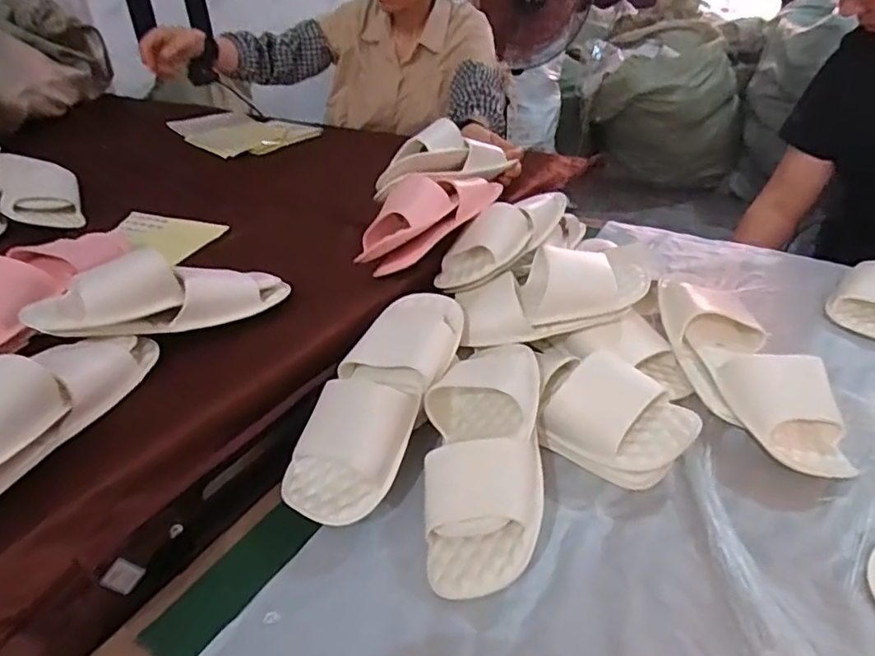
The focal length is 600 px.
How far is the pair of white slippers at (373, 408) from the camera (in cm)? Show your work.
Edge pixels: (429, 292), (316, 521)
Real size across the view ≈ 24.0 cm
Apparent size = √((429 − 316)² + (521 − 292)²) = 255 px
Distance from the camera = focal length × real size / apparent size = 600 × 24.0 / 255 = 56.5 cm
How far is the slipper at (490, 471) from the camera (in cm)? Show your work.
Edge pixels: (483, 350), (483, 595)
Real size across the view ≈ 22.0 cm
Apparent size = 595 − 350 = 245 px
Distance from the camera = focal length × real size / apparent size = 600 × 22.0 / 245 = 53.9 cm
